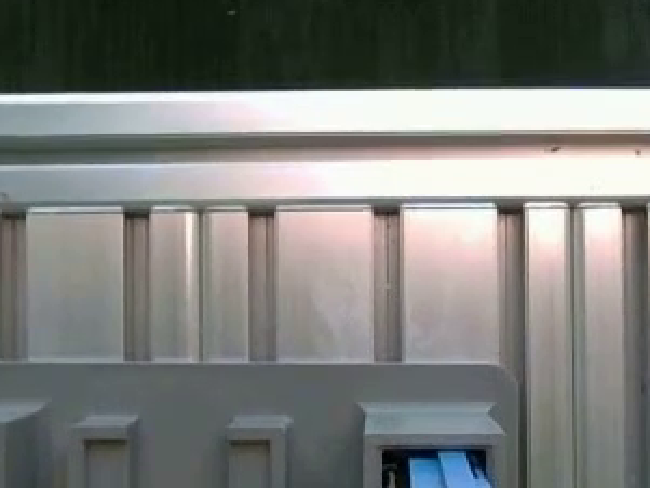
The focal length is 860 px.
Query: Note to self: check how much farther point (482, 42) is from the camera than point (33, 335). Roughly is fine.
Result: approx. 814 mm
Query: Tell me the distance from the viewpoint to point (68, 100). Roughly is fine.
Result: approx. 280 mm
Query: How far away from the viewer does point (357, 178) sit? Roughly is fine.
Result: approx. 273 mm
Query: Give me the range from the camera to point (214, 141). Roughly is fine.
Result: approx. 278 mm
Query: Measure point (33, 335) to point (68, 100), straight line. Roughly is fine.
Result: approx. 75 mm
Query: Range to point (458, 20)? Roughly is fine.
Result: approx. 1094 mm
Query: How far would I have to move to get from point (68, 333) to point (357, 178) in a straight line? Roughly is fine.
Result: approx. 104 mm
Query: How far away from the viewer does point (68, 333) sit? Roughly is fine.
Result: approx. 276 mm
